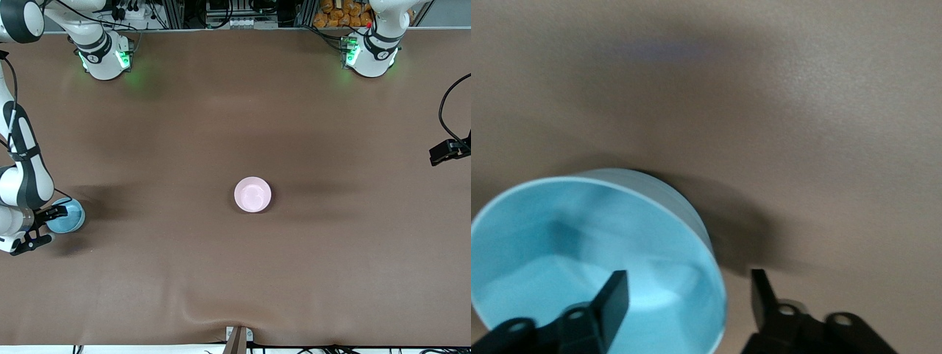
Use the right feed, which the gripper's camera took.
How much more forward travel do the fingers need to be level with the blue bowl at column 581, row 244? around 0.9 cm
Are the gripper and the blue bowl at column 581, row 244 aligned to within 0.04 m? no
